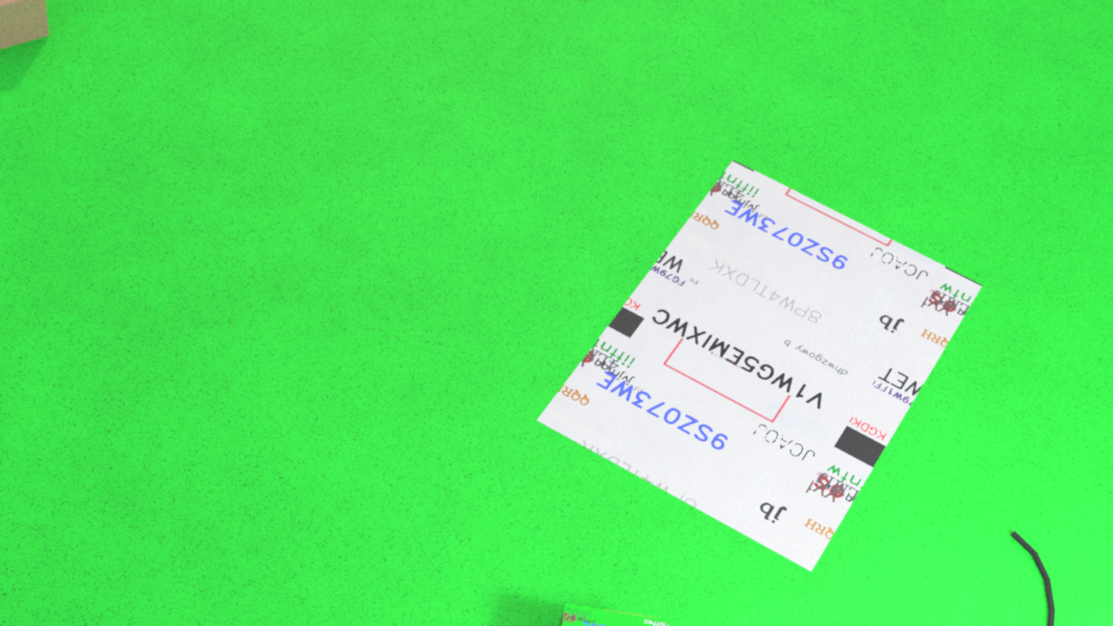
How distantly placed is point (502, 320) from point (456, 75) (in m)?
0.24

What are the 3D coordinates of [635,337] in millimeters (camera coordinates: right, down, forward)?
(56, 17, 1440)

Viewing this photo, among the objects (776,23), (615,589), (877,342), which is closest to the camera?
(615,589)

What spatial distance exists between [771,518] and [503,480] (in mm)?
181

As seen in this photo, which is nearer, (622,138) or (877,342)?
(877,342)

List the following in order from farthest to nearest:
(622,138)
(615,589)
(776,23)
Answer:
(776,23) → (622,138) → (615,589)

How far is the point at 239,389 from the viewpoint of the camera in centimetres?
137.2

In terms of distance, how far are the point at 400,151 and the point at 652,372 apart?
26.5 cm

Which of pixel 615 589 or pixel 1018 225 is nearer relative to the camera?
pixel 615 589

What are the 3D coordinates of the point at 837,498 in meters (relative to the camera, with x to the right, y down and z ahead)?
(0.190, 0.125, 1.375)

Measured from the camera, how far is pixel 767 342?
1.45 meters

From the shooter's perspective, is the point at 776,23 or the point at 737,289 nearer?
the point at 737,289

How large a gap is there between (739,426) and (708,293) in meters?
0.12

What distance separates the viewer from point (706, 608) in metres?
1.31

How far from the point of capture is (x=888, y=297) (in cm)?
149.2

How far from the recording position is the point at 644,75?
160.5 centimetres

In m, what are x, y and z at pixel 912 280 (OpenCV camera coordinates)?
(0.263, -0.024, 1.505)

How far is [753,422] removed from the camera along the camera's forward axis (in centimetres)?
140.6

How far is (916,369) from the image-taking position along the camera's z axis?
1.45 metres

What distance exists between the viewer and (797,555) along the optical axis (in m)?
1.34

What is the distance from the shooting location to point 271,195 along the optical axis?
1482 mm

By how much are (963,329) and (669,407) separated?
0.24 m

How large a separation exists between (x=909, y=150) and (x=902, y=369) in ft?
0.71
